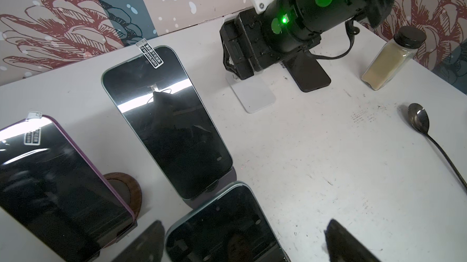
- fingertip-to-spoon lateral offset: 13.4 inches right
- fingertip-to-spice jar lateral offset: 10.5 inches right
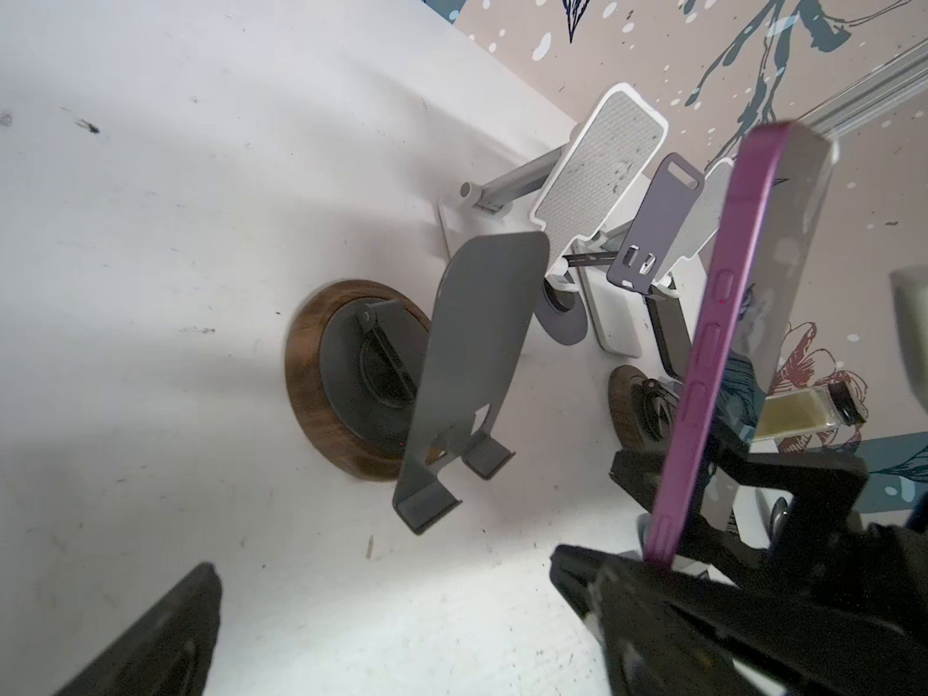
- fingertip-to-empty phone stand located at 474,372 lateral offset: 1.0 inches right
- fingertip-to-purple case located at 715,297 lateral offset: 3.0 inches right
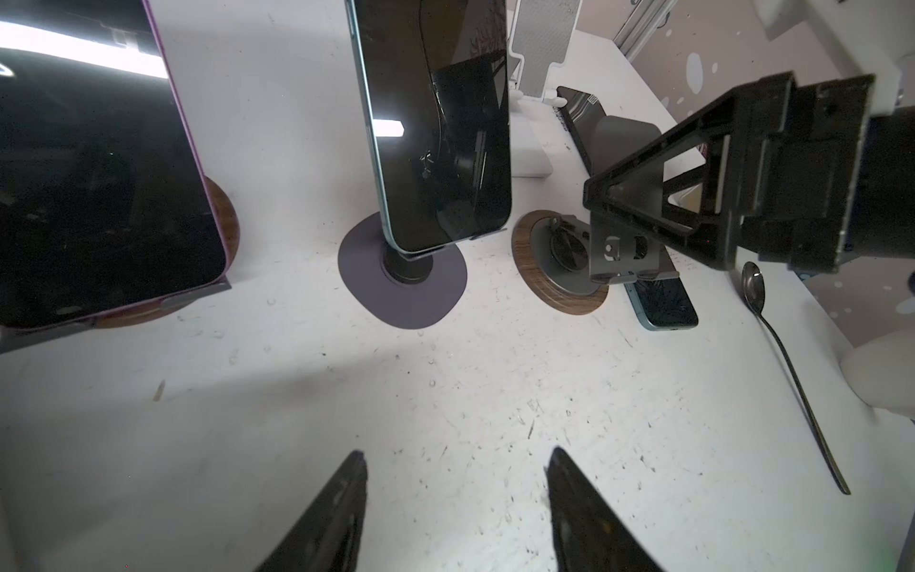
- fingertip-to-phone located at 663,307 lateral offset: 7.4 inches right
